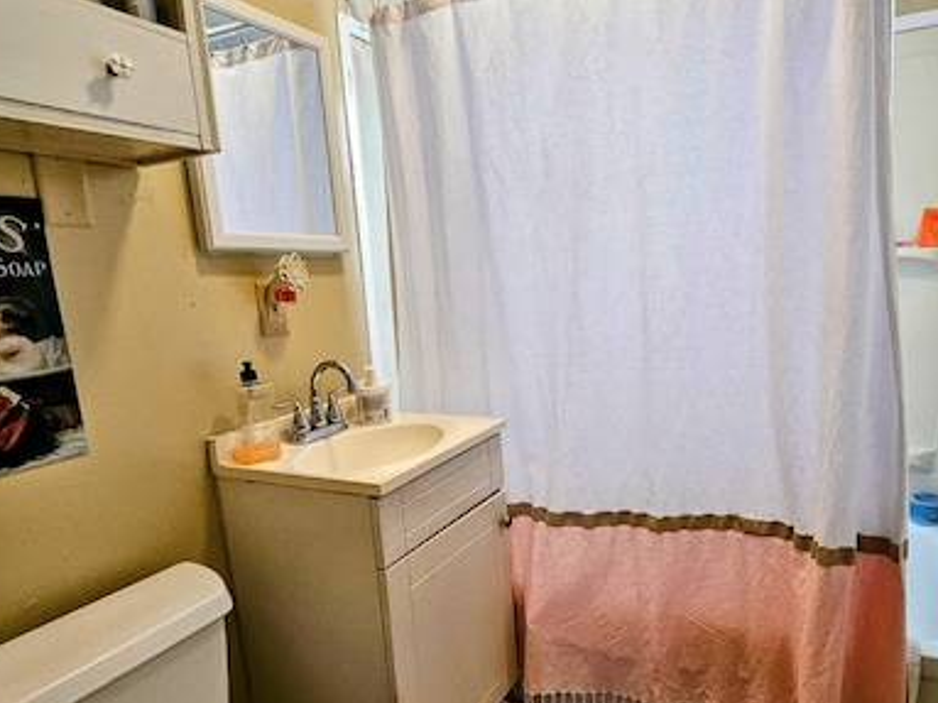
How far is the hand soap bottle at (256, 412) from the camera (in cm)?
135.4
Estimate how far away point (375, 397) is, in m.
1.608
